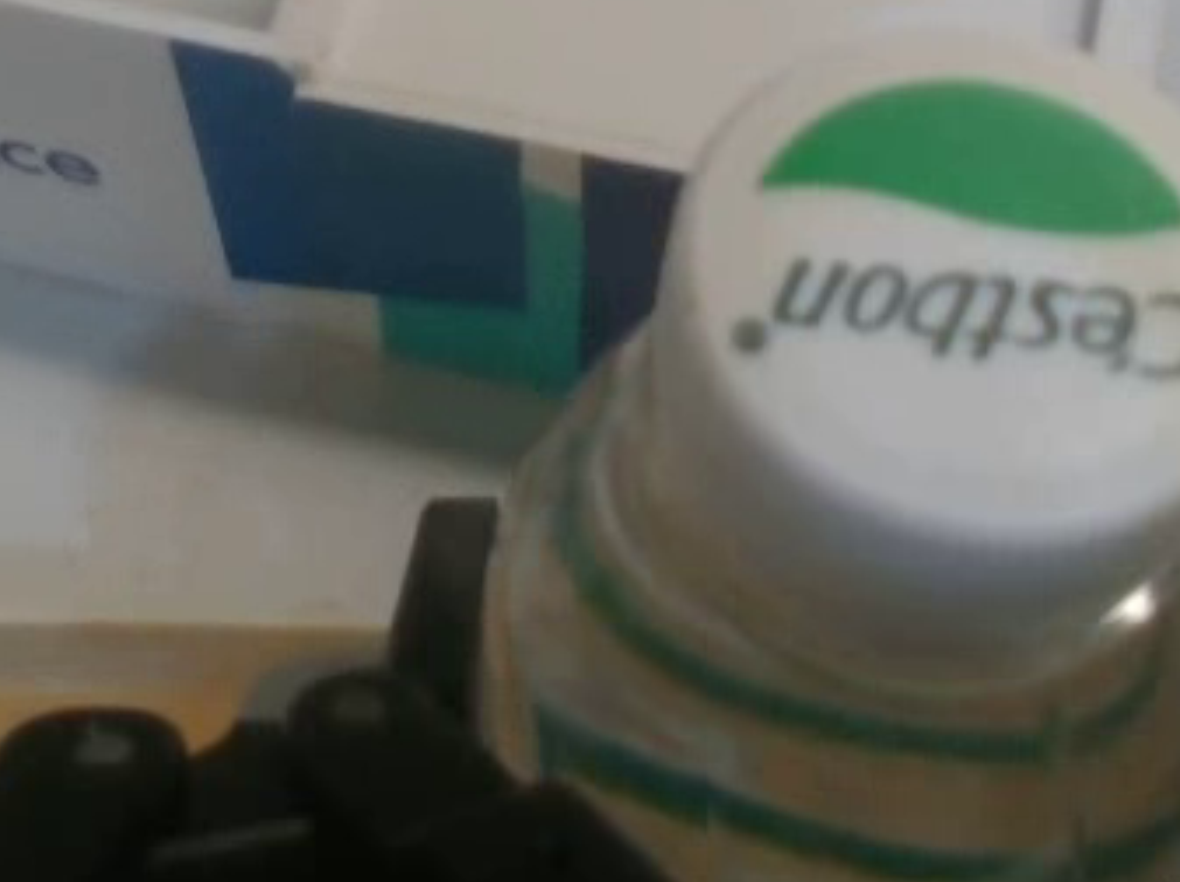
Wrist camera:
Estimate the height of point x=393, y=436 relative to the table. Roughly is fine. 0 mm
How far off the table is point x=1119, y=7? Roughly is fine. 73 mm
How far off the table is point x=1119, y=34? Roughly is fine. 73 mm
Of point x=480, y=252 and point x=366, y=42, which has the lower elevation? point x=480, y=252
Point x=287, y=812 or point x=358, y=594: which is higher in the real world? point x=287, y=812
